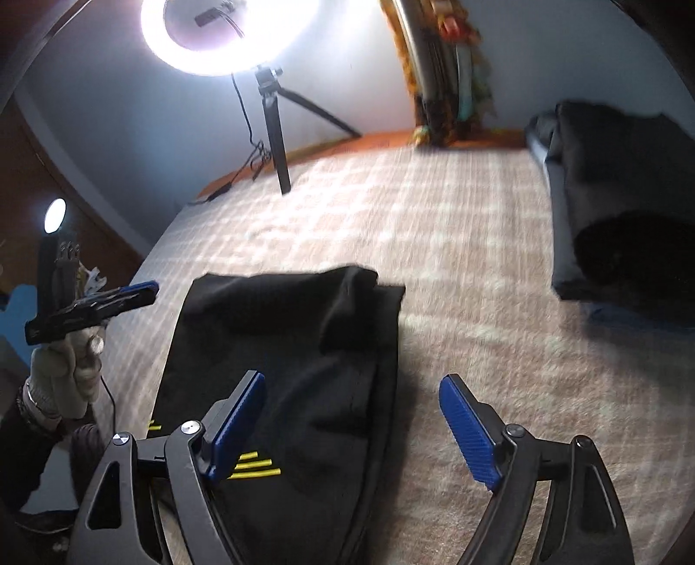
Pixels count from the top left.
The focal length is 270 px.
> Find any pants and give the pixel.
(295,347)
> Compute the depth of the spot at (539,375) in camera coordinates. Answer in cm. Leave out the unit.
12.4
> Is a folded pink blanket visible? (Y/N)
N.
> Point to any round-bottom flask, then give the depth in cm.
No round-bottom flask in this image.
